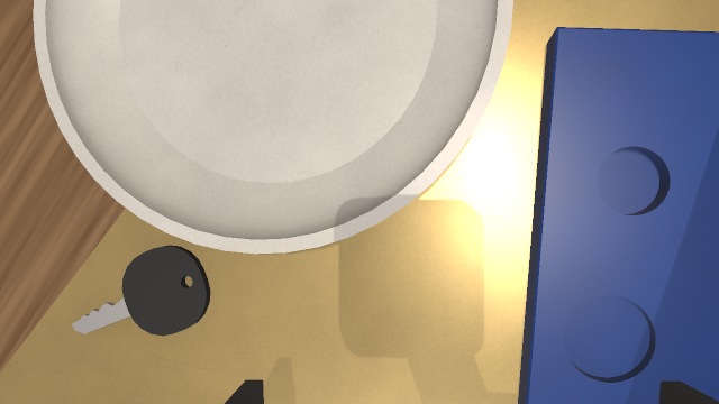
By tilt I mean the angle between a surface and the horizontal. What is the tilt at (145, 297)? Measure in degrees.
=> 0 deg
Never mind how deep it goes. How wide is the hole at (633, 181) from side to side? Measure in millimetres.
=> 18 mm
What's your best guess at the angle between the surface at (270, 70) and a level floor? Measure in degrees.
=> 0 deg
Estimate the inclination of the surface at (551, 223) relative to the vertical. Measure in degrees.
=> 90 deg
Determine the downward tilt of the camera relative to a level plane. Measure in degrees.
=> 81 deg
